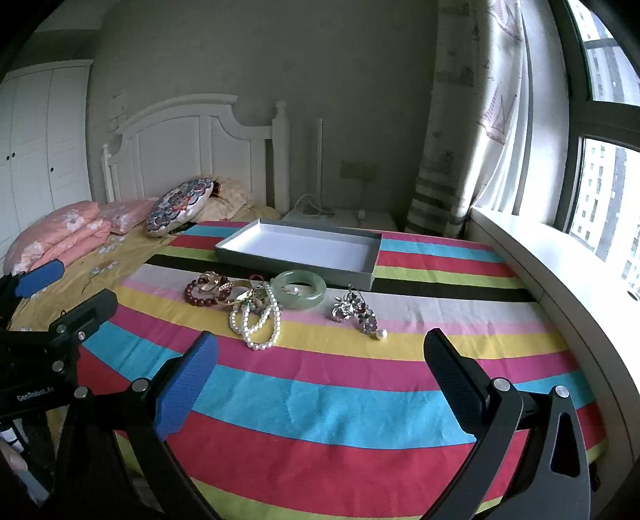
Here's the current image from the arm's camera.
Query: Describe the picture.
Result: Robot grippers reach over a brightly striped cloth holding jewellery and a shallow tray, in a bedroom with a white-headboard bed, pillows, a wardrobe and a window.
Query: How far away does the striped cloth located at <320, 400> sit from the point where this was shot, in cm? Number only.
Result: 21.6
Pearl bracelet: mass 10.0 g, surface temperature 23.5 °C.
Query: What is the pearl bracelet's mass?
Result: The pearl bracelet's mass is 10.0 g.
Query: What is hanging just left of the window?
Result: It is a patterned, light-coloured curtain.
Query: Determine whether the shallow box located at <298, 250> is positioned farther from the camera than the spot at pixel <281, 280>.
Result: yes
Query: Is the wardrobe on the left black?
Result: No, the wardrobe on the left is white.
